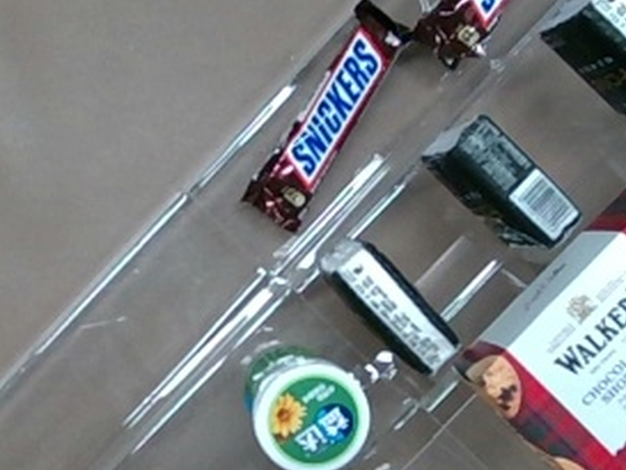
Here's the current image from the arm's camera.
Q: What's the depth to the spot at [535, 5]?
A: 58.2 centimeters
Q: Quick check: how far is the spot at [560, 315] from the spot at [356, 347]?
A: 17.2 centimeters
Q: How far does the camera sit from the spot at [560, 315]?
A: 40.2 centimeters
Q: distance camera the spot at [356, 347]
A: 55.2 centimeters
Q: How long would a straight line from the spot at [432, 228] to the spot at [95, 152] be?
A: 21.5 centimeters
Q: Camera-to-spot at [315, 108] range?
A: 51.6 centimeters
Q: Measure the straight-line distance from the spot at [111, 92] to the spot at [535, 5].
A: 25.8 centimeters
